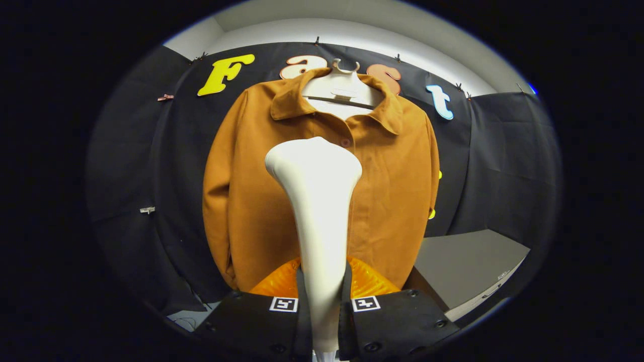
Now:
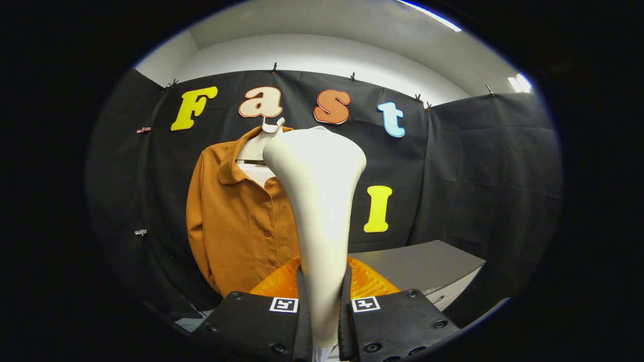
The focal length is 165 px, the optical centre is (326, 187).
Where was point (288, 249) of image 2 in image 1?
[366, 226]
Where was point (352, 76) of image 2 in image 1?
[397, 57]
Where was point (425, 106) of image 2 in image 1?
[466, 96]
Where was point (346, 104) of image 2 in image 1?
[396, 80]
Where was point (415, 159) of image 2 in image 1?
[461, 145]
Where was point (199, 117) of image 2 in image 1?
[233, 81]
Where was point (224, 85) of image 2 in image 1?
[262, 53]
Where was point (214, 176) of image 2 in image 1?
[262, 112]
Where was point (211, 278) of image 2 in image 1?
[230, 270]
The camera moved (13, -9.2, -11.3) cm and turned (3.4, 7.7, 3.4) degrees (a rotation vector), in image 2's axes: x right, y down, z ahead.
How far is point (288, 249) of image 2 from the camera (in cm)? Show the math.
In image 1: (366, 226)
Lens distortion: too large to triangulate
Depth by eye ≈ 37.6 cm
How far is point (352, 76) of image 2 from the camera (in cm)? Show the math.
In image 1: (397, 57)
Lens distortion: too large to triangulate
Depth by eye ≈ 84.5 cm
